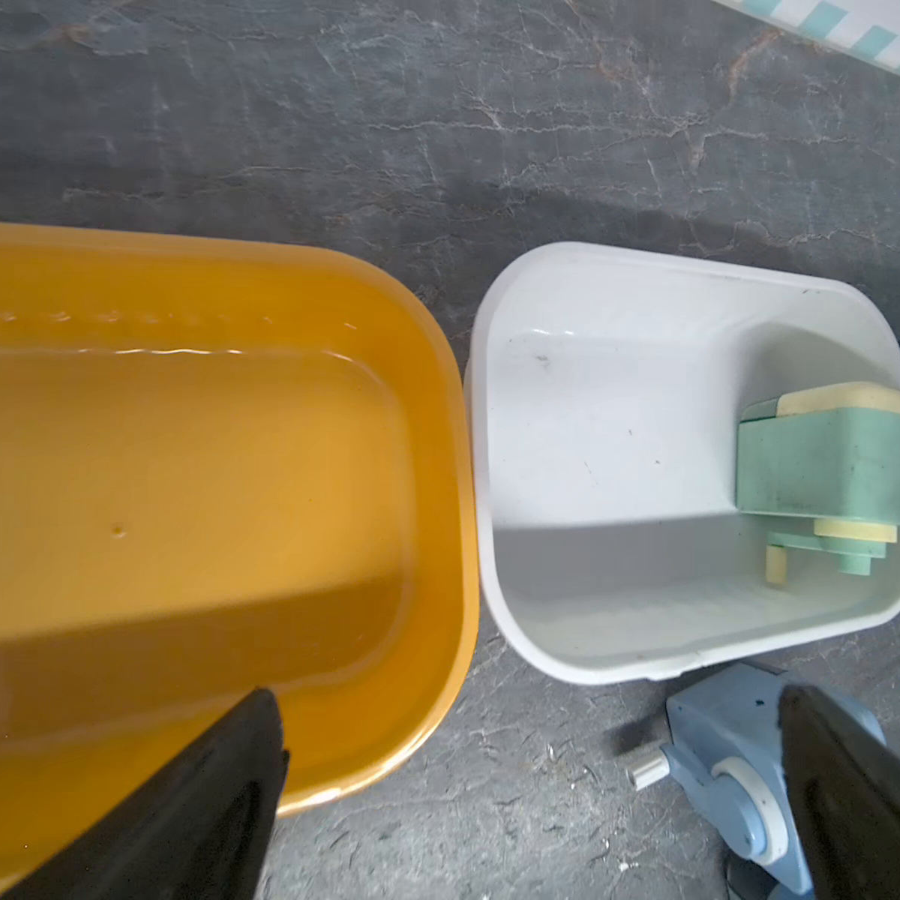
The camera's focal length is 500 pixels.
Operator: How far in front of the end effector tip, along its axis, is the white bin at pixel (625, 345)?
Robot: ~208 mm.
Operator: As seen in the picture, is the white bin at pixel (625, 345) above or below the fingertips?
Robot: Above.
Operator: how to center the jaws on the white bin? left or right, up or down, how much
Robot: 57 mm to the right, then 4 mm up.
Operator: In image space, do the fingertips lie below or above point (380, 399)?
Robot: Below.
